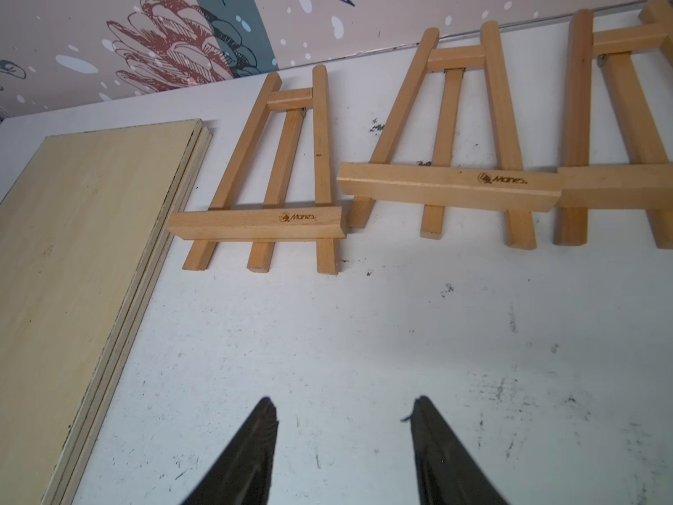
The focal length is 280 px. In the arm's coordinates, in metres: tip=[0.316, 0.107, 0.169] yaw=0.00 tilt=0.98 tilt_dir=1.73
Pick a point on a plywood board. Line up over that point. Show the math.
Plywood board: pixel (35, 291)
Where the gripper would land: (386, 413)
Error right in the image ~ -0.398 m
Error up in the image ~ 0.112 m
Image right, in the arm's axes = (cos(yaw), sin(yaw)) = (cos(0.00), sin(0.00)) = (1.000, 0.000)
Image up, in the arm's axes = (-sin(yaw), cos(yaw)) = (0.000, 1.000)
Move = error right * image right + error up * image up = -0.398 * (1.000, 0.000) + 0.112 * (0.000, 1.000) = (-0.398, 0.112) m
Goal = tip + move = (0.316, 0.107) + (-0.398, 0.112) = (-0.082, 0.219) m
Distance to move = sqrt((-0.398)**2 + 0.112**2) = 0.413 m
Lined up before moving (within 0.02 m)? 0.413 >= 0.02, so no
